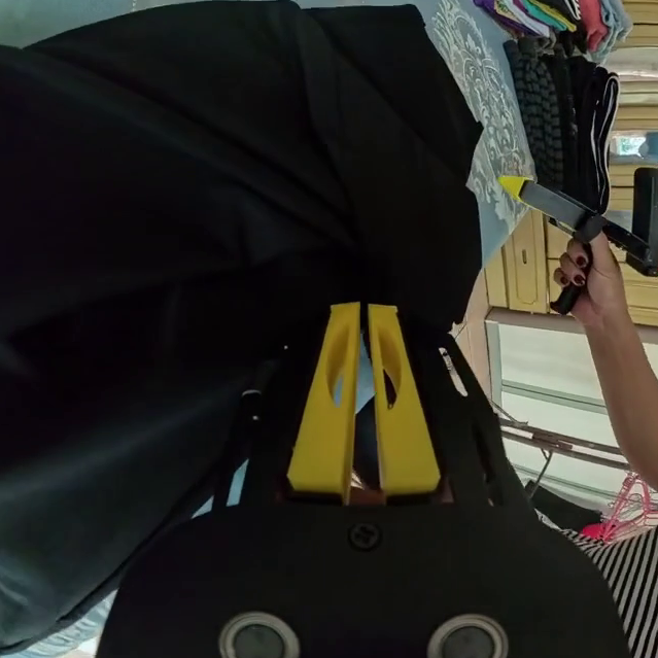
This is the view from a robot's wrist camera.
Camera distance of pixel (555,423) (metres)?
1.50 metres

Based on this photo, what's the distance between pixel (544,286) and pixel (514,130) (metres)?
1.19 metres

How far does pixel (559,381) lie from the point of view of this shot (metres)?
1.33 metres

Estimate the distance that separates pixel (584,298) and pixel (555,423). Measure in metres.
1.89 metres

